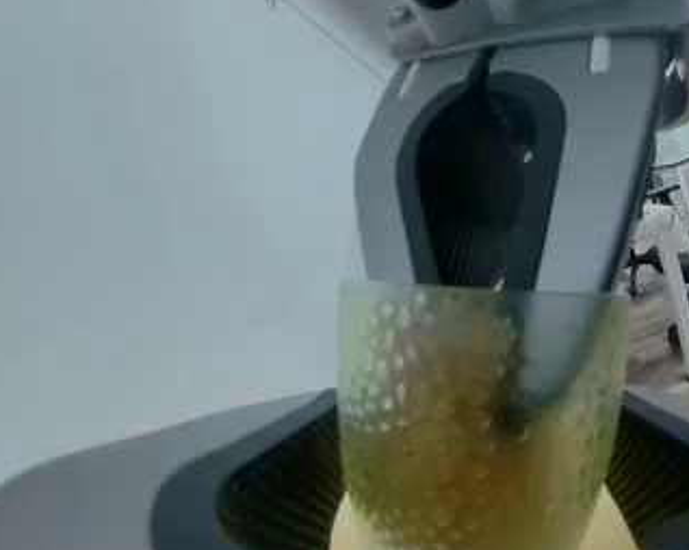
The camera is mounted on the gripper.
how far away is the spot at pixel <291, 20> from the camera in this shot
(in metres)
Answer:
1.188
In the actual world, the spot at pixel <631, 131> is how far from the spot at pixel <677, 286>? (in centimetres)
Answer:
125.5
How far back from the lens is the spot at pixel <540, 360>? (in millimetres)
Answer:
71
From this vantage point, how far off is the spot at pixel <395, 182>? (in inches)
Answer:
3.9
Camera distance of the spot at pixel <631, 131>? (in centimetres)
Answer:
4.8
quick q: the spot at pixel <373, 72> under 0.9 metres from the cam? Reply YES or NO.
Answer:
NO.
